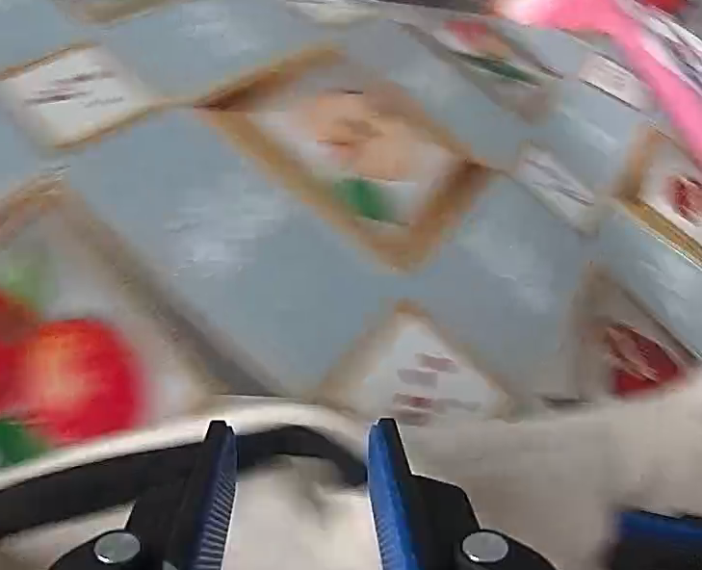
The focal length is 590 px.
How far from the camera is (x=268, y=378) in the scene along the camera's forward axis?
19.8cm

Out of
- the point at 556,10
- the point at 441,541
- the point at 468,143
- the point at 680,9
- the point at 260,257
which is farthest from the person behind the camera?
the point at 680,9

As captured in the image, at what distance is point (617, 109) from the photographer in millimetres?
467

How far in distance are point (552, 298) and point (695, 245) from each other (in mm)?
182

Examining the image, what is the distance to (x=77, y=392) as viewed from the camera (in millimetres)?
167

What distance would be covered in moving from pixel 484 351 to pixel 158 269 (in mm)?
139

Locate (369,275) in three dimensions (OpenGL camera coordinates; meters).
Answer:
(0.008, 0.004, -0.248)

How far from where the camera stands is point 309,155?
0.28 m

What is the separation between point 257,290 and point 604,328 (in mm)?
190

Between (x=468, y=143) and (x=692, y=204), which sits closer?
(x=468, y=143)

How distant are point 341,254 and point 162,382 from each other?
0.322ft

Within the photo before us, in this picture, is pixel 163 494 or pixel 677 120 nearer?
pixel 163 494

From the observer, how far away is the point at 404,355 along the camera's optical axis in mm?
229

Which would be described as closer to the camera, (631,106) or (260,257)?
(260,257)

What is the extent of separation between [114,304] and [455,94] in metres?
0.28

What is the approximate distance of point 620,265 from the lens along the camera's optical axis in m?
0.35

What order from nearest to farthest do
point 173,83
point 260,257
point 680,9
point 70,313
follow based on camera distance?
point 70,313, point 260,257, point 173,83, point 680,9

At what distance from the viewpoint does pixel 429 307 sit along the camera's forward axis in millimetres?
252

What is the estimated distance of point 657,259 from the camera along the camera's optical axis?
0.37 metres

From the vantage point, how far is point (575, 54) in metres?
0.51

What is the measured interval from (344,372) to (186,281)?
0.216ft

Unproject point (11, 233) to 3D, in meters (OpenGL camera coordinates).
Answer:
(-0.122, 0.019, -0.188)

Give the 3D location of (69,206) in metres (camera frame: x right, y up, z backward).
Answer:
(-0.106, 0.030, -0.206)
